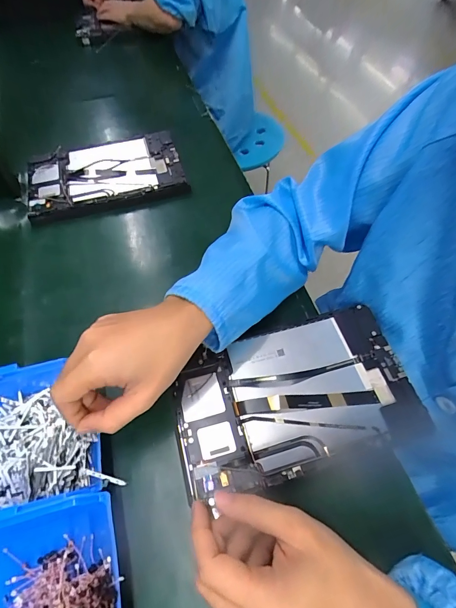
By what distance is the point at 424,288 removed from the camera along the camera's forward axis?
343mm

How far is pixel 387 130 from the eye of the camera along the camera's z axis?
12.70 inches

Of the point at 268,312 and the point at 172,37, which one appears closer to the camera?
the point at 268,312

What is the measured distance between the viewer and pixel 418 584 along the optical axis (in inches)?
9.84

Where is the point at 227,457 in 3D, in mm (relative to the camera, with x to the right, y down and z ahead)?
(0, 145, 313)

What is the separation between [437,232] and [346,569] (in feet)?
0.94

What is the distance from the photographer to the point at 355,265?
386 mm

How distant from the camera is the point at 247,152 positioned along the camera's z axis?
994mm

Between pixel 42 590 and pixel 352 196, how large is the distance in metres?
0.45

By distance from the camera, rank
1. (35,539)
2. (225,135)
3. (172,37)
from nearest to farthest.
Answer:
(35,539) < (172,37) < (225,135)

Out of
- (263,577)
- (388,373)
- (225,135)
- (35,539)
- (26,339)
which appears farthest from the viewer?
(225,135)

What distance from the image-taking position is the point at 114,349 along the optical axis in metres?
0.26

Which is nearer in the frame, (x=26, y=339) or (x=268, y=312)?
(x=268, y=312)

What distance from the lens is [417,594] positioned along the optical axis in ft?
0.81

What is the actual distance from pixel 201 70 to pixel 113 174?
465mm

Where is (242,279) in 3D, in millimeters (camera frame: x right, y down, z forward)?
(14, -24, 326)

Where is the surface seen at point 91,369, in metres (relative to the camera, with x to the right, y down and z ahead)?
(-0.101, 0.049, 0.247)

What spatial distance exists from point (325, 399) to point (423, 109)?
11.05 inches

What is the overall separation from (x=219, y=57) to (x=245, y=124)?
7.54 inches

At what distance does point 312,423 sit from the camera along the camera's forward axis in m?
0.33

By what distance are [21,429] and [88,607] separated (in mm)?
163

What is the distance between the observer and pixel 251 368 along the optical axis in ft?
1.17
